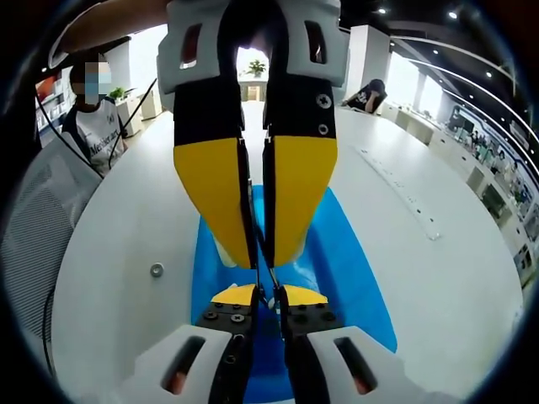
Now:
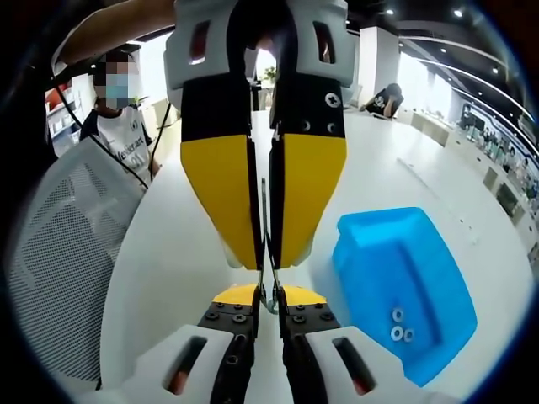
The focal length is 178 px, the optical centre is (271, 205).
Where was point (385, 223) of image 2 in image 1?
hidden
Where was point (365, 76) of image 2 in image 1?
[352, 73]
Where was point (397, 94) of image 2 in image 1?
[379, 90]
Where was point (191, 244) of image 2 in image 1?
[120, 216]
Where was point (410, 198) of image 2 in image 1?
[347, 181]
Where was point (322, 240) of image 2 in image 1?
hidden
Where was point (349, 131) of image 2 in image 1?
hidden
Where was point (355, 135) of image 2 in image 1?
hidden
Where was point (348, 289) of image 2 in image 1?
[216, 262]
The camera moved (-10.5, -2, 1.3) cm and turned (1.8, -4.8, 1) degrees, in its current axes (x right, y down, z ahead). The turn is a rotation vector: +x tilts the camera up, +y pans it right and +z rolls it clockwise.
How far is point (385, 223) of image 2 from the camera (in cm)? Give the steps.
Same point in image 1: hidden, so can't triangulate
Depth ≈ 15.9 cm
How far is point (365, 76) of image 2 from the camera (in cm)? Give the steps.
Same point in image 1: (352, 73)
Lens distortion: too large to triangulate
Depth ≈ 271.7 cm
